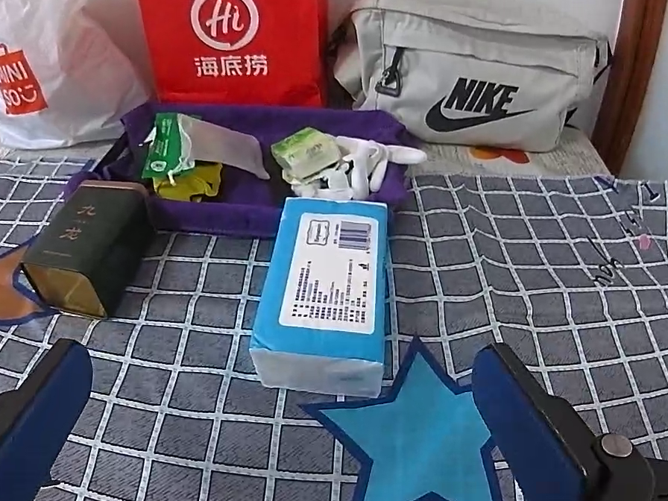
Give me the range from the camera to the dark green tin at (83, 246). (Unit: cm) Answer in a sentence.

The distance between the lens and the dark green tin at (83, 246) is 36.5 cm.

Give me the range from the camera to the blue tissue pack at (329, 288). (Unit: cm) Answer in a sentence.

The distance between the lens and the blue tissue pack at (329, 288) is 32.6 cm.

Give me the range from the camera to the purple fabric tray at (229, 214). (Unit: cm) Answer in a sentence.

The distance between the lens and the purple fabric tray at (229, 214) is 43.6 cm.

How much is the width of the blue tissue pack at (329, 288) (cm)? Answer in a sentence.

The real-world width of the blue tissue pack at (329, 288) is close to 9.1 cm.

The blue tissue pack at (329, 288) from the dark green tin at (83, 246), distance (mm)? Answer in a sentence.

Taking depth into account, the blue tissue pack at (329, 288) and the dark green tin at (83, 246) are 208 mm apart.

